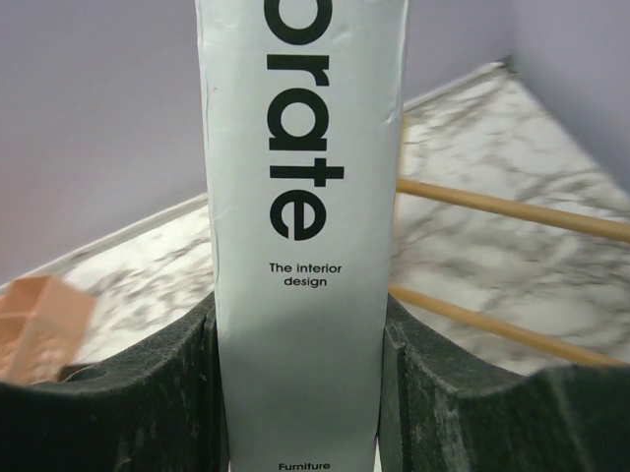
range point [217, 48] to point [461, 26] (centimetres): 65.5
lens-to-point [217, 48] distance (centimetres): 8.4
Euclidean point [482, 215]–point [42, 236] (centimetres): 71.6
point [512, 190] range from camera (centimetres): 53.9
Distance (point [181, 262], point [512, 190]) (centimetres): 48.7
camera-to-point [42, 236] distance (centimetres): 74.3
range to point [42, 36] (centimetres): 51.1
